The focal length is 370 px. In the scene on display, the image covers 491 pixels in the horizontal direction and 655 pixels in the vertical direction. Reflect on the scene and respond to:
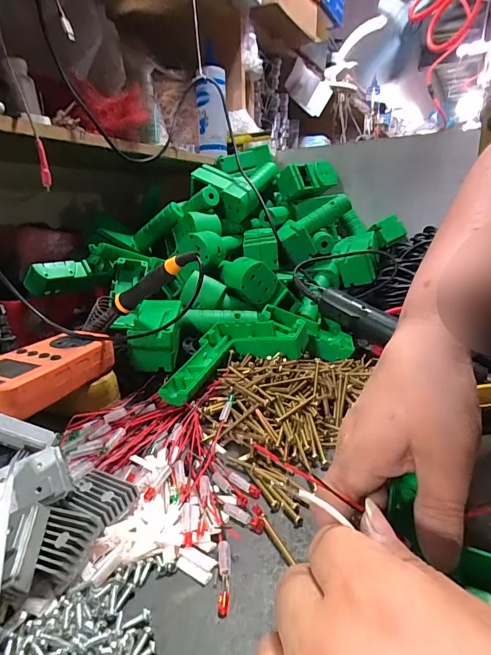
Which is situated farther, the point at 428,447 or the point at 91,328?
the point at 91,328

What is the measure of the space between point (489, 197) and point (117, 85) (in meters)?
0.64

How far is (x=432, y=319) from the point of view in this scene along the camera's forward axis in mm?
199

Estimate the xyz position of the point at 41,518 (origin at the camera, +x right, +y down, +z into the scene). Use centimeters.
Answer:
(-11.6, 10.8, 21.2)

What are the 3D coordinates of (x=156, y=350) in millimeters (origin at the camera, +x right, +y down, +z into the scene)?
(-97, 26, 409)

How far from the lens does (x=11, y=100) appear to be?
1.617ft

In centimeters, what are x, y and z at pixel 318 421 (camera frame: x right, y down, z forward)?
(6.5, 8.4, 33.3)

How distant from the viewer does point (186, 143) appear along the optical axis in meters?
0.86

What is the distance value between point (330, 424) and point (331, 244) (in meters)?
0.37

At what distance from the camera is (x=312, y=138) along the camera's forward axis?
1.38 m

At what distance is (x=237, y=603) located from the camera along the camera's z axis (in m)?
0.19

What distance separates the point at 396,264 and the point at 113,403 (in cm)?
46.9

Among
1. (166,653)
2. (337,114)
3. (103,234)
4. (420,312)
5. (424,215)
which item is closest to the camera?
(166,653)

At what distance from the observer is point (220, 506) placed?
10.05 inches

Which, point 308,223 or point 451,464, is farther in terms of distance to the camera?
point 308,223

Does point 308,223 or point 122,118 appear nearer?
point 122,118

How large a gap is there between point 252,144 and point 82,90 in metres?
0.39

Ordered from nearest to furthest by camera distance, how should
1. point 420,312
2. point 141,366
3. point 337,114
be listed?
1. point 420,312
2. point 141,366
3. point 337,114

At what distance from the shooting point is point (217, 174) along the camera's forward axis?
26.15 inches

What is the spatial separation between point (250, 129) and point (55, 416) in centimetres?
74.0

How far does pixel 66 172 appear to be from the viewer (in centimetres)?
82.5

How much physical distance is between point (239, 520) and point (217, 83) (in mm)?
850

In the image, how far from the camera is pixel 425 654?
0.299 ft
